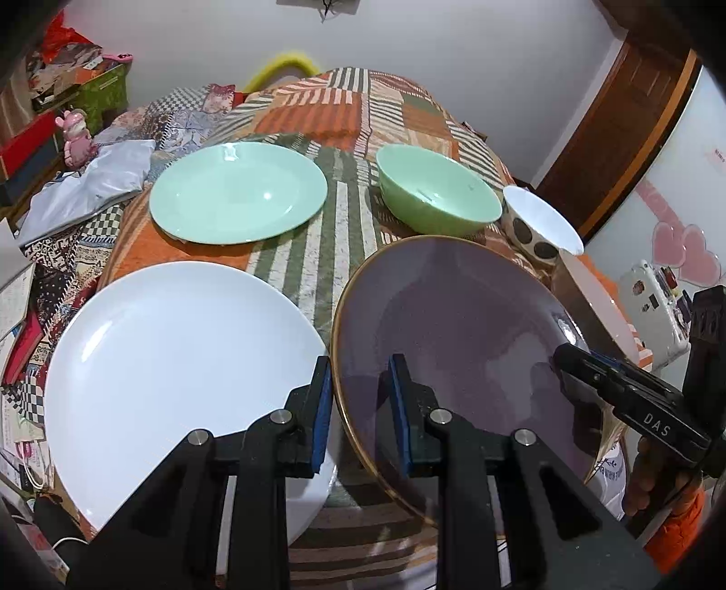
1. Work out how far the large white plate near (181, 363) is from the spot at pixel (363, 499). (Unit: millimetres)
132
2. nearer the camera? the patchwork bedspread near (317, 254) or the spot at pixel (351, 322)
spot at pixel (351, 322)
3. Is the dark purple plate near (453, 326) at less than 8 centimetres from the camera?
no
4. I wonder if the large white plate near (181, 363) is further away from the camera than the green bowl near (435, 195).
no
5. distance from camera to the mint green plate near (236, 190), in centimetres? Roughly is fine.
25
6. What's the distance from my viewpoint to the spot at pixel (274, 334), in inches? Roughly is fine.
7
